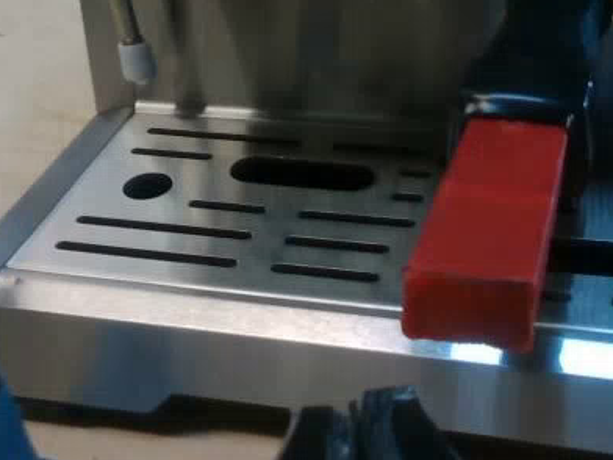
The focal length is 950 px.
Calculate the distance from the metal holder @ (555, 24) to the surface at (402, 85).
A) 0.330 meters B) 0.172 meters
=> B) 0.172 meters
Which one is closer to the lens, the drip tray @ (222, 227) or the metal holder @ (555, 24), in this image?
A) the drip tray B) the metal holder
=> B) the metal holder
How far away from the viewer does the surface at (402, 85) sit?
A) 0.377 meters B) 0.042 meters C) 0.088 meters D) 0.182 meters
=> A) 0.377 meters
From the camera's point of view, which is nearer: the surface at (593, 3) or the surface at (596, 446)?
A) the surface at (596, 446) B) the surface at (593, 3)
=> B) the surface at (593, 3)
